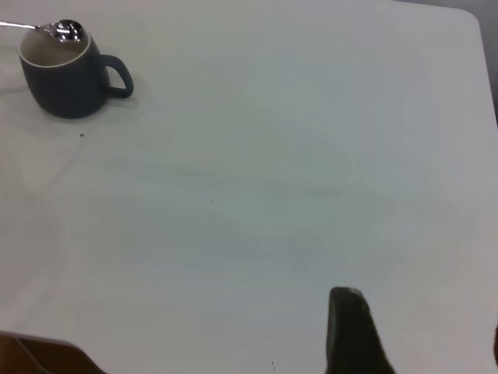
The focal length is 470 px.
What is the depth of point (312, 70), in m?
0.64
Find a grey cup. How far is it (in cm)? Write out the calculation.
Position in the image: (65, 79)
Edges: (29, 87), (101, 54)
Size in pixels = √((101 − 29)² + (87 − 54)²) = 79 px
Physical size ≈ 9.0 cm
Depth = focal length × physical size ÷ size in pixels = 470 × 9.0 ÷ 79 = 53.5 cm
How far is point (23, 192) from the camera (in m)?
0.54
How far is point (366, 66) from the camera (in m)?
0.65
